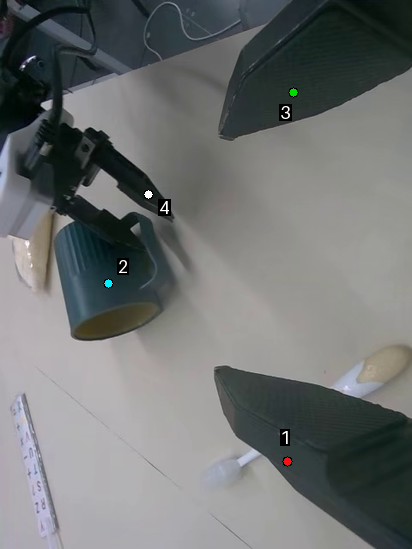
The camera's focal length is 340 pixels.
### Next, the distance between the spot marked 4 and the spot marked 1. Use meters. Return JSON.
{"estimate_m": 0.237}

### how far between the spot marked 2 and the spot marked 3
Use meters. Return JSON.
{"estimate_m": 0.229}

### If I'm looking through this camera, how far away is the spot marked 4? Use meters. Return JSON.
{"estimate_m": 0.269}

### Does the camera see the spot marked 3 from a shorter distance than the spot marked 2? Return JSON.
{"estimate": true}

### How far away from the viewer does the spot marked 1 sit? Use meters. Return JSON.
{"estimate_m": 0.062}

